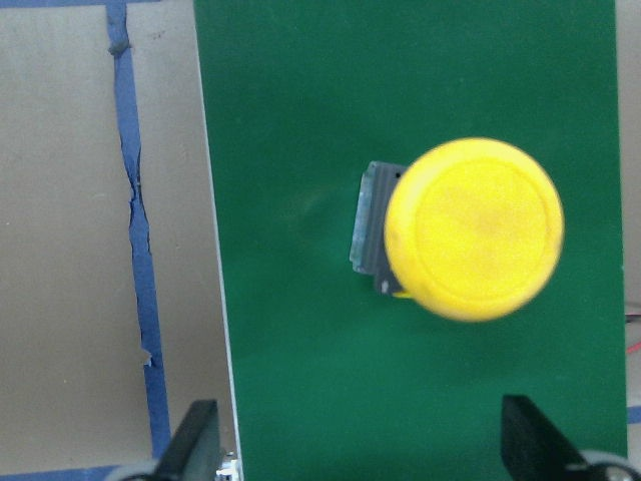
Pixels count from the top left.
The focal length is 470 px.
Input: Shift the hand to face the yellow button: how much over and up or down, in centimeters? Answer in a sentence.
Output: Depth aside, aligning with the yellow button needs a move of 3.1 cm right and 6.8 cm up.
